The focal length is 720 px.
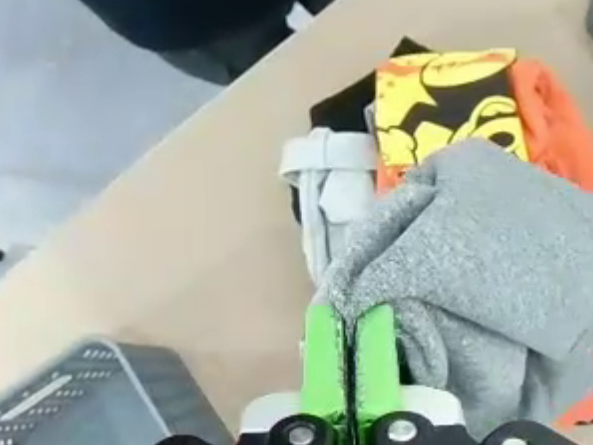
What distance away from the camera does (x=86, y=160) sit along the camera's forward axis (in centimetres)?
165.5

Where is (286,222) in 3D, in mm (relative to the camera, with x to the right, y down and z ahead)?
(-9, 0, 623)

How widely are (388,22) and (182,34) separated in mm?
213

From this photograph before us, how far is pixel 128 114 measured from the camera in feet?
5.401

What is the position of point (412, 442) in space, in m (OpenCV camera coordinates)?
(0.017, 0.033, 0.103)

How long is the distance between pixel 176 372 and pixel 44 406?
0.126 meters

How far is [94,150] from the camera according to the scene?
1654mm

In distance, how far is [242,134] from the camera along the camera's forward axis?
64.1 centimetres

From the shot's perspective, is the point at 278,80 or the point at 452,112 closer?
the point at 452,112

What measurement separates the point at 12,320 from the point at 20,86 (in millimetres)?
1216

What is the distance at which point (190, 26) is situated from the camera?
68.9 centimetres

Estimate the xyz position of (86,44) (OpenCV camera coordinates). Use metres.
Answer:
(-0.521, -0.428, 1.699)

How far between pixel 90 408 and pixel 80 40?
50.41 inches

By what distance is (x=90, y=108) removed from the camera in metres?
1.671

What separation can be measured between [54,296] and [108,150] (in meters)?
1.031

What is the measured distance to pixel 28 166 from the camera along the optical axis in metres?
1.690

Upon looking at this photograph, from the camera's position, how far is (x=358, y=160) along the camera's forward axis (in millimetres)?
529

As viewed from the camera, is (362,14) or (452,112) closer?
(452,112)

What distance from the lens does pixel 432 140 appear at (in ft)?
1.626

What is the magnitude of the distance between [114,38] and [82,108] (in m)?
0.187
